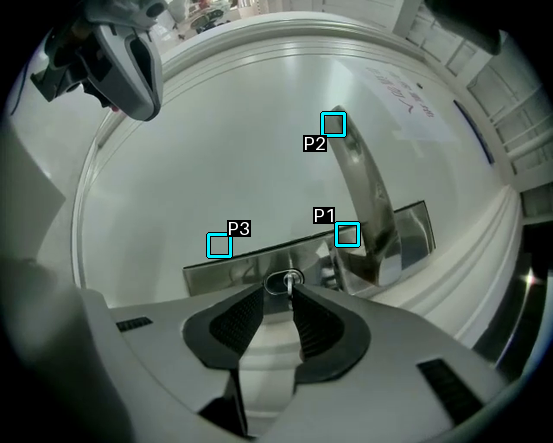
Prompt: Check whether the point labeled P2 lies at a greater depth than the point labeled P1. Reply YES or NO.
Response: NO

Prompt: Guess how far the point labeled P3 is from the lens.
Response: 14.1 cm

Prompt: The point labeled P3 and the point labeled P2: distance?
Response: 15.8 cm

